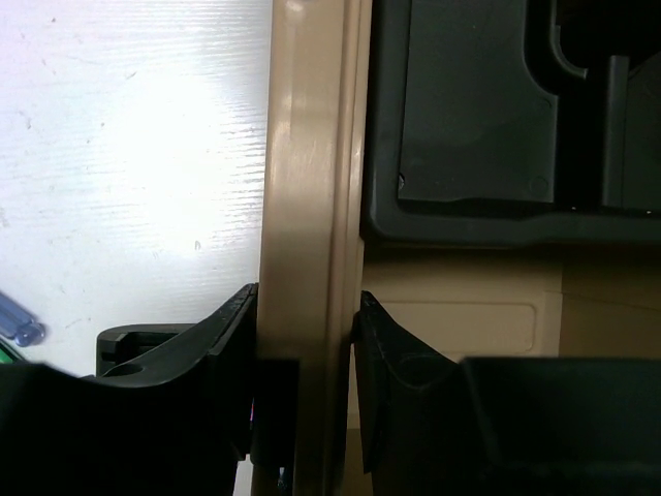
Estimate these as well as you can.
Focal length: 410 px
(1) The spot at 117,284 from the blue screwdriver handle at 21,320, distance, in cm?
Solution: About 5.7 centimeters.
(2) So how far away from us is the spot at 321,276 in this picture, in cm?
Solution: Somewhere near 11.0 centimeters.
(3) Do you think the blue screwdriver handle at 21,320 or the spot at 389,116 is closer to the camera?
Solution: The spot at 389,116 is closest.
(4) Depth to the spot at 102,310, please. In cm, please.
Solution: 26.3 centimeters or so.
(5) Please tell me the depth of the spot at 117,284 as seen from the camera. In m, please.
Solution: 0.264 meters from the camera.
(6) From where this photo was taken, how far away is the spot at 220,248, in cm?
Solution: About 27.3 centimeters.
